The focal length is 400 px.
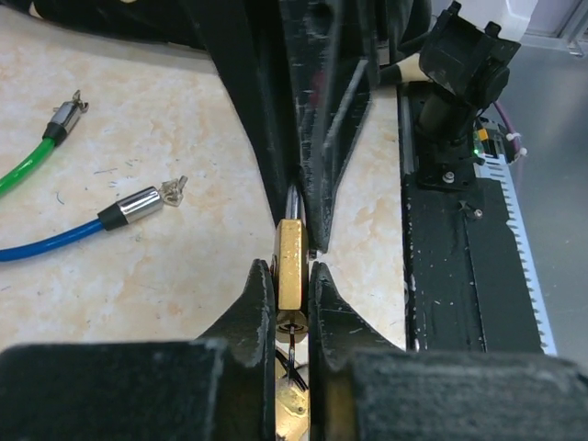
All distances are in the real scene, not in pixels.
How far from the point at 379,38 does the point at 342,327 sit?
5.01 inches

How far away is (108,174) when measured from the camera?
437mm

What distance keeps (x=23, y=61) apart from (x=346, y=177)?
18.64 inches

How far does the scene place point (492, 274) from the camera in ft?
1.291

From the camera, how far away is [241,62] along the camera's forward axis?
0.427ft

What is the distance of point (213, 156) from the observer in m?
0.464

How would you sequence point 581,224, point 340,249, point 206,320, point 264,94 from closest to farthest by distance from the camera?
point 264,94
point 206,320
point 340,249
point 581,224

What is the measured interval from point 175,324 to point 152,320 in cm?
2.2

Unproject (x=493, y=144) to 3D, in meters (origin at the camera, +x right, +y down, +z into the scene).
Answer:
(0.257, -0.097, 0.508)

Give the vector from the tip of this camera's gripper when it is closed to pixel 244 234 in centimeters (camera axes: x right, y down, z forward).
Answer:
(-5.0, -0.5, 25.6)

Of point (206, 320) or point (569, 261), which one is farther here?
point (569, 261)

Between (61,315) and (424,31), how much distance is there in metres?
0.570

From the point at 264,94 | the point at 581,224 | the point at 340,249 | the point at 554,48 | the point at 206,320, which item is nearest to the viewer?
the point at 264,94

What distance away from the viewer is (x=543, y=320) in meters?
0.368

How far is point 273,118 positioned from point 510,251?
1.200ft

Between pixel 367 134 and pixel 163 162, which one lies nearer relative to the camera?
pixel 163 162

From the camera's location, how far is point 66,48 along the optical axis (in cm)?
56.6

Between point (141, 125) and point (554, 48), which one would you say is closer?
point (141, 125)

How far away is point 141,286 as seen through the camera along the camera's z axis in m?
0.363

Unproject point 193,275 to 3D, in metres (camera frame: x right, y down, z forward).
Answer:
(-0.095, 0.052, 0.374)

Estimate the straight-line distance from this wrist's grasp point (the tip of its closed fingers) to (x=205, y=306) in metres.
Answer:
0.230

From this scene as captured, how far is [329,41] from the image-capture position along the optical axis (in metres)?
0.123

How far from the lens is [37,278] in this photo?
359 millimetres

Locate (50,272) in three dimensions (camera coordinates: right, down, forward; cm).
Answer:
(-22.5, 4.8, 36.4)

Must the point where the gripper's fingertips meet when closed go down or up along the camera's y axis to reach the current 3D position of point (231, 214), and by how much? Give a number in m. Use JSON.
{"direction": "up", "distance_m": 0.026}

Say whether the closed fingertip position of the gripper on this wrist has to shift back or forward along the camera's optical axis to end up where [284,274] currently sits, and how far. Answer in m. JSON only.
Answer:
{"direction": "back", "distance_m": 0.028}

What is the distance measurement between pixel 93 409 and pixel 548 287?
0.450m
